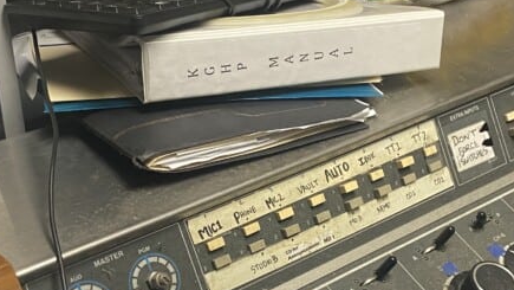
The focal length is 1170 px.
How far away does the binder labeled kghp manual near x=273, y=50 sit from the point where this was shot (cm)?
110 centimetres.
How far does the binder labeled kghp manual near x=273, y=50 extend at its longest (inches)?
13 inches.
